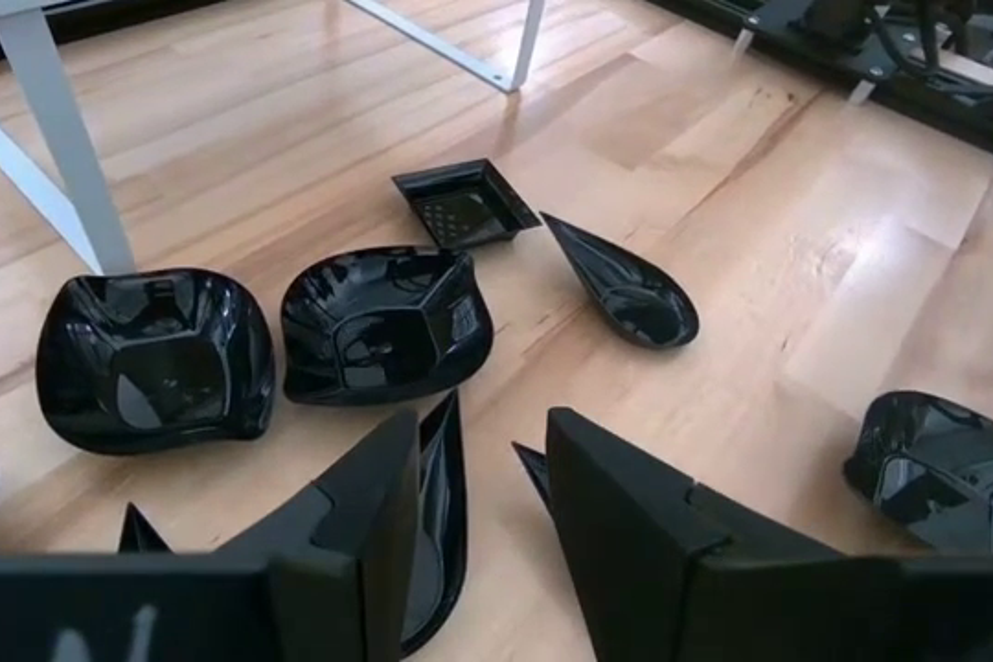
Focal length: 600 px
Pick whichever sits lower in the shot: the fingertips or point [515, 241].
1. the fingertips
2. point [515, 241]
1
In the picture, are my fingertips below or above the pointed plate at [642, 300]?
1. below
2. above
1
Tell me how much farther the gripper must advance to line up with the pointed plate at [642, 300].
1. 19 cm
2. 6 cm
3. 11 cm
1
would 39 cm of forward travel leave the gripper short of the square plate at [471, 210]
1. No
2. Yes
1
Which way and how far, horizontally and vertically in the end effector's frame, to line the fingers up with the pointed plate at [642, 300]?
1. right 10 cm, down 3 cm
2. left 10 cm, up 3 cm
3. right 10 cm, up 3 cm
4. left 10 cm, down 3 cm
1
